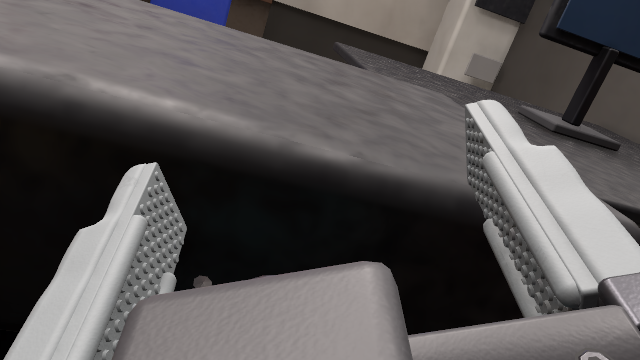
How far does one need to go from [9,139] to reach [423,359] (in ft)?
1.076

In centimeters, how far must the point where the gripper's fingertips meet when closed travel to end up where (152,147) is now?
20.8

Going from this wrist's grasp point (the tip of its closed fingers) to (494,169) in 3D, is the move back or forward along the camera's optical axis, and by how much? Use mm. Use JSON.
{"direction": "back", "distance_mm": 39}

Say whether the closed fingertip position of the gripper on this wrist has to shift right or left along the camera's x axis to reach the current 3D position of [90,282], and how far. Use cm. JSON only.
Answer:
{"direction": "left", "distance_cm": 5.1}

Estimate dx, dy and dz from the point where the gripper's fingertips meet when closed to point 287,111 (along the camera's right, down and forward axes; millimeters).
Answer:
(-26, -55, 259)

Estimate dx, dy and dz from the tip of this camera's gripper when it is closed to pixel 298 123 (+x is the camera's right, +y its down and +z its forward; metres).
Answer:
(-0.016, -0.042, 0.236)

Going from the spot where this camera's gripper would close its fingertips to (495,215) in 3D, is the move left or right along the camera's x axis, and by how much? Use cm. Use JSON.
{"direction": "right", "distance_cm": 4.9}

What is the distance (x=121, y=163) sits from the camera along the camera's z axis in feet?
1.089

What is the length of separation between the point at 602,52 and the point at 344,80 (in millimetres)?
1849

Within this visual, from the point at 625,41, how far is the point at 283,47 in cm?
188.8

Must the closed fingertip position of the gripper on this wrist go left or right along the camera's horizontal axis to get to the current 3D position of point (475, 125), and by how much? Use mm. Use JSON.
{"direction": "right", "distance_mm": 45}

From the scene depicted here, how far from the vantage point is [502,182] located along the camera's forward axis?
114 millimetres

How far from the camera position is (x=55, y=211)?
0.339 meters

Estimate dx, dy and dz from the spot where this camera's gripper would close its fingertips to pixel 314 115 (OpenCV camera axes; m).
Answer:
(-0.003, -0.054, 0.276)

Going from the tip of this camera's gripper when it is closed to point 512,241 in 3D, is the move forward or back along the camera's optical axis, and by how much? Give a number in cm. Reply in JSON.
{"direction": "back", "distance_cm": 3.7}

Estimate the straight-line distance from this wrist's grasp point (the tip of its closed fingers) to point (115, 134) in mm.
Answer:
216

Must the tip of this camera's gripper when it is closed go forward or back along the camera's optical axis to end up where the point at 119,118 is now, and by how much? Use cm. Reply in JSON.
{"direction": "forward", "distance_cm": 16.8}

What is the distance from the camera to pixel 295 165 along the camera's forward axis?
358mm

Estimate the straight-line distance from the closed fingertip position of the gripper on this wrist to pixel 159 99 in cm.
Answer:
22.4

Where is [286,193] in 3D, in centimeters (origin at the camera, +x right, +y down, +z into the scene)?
(-2.4, 1.0, 36.1)
